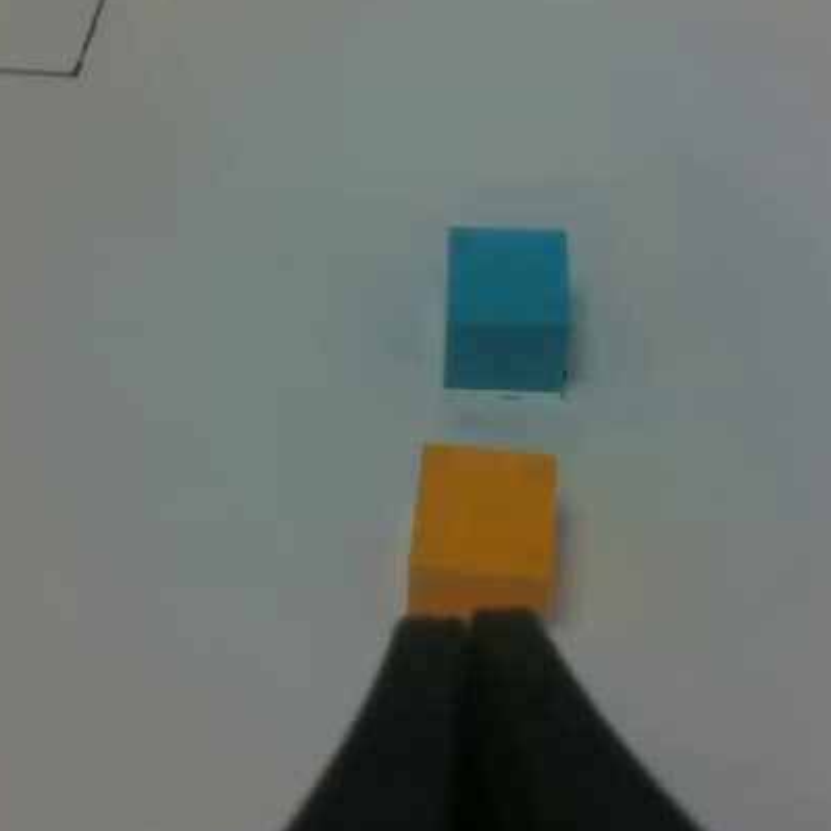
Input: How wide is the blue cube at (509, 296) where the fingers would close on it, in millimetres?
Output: 39 mm
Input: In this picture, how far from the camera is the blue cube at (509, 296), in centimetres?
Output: 41.0 cm
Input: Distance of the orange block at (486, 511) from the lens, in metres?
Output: 0.363 m
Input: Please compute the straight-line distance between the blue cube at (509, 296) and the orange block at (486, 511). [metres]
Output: 0.080 m
